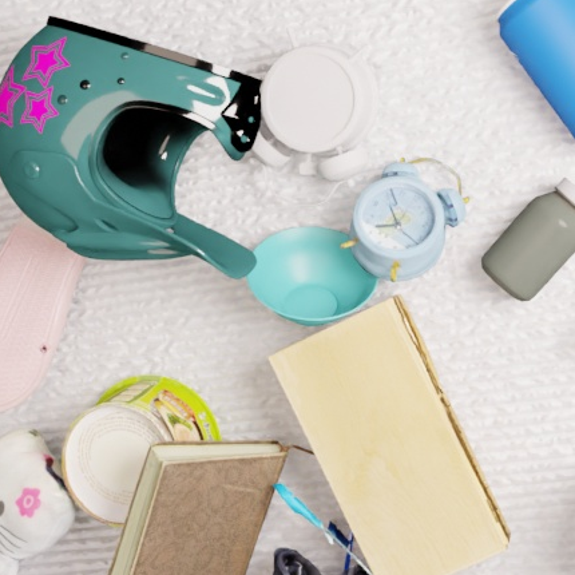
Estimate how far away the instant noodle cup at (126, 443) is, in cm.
117.7
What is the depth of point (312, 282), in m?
1.115
